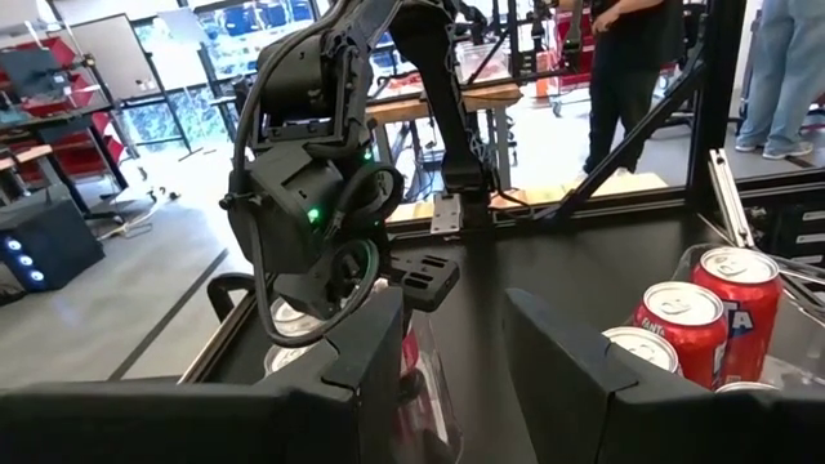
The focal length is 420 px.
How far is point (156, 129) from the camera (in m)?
4.529
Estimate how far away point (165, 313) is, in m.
2.285
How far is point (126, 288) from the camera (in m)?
2.634
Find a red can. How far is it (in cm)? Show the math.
Pixel: (737, 272)
Edge pixels: (727, 248), (762, 362)
Apparent size = √((762 − 727)² + (362 − 248)²) = 119 px
True size ≈ 10.5 cm
Depth = focal length × true size ÷ apparent size = 420 × 10.5 ÷ 119 = 37.1 cm
